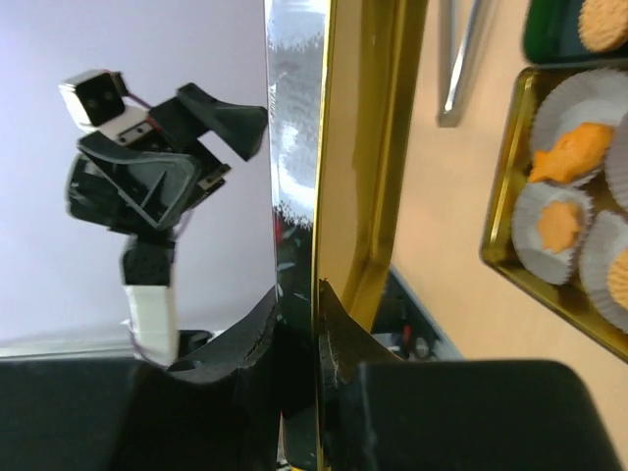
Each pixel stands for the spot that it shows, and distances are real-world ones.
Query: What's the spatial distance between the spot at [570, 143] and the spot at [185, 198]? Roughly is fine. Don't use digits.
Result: Twelve inches
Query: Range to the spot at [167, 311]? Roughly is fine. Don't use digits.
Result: Twenty-one inches
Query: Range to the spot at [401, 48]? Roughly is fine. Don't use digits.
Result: Eight inches
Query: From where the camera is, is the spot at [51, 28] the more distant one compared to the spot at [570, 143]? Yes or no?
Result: Yes
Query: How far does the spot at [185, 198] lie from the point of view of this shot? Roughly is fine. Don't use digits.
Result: Thirteen inches
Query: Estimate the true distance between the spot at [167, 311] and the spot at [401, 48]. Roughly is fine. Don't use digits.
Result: Eighteen inches
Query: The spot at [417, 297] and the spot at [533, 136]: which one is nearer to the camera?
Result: The spot at [533, 136]
